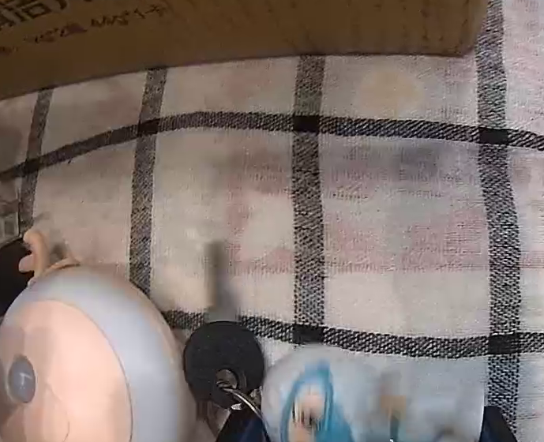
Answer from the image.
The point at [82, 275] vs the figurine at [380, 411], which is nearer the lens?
figurine at [380, 411]
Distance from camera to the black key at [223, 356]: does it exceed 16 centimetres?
no
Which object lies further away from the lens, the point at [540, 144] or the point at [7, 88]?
point at [7, 88]
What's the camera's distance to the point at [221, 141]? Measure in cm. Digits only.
14.3
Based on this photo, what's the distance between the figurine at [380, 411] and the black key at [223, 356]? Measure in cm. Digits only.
4.4
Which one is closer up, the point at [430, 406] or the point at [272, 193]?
point at [430, 406]
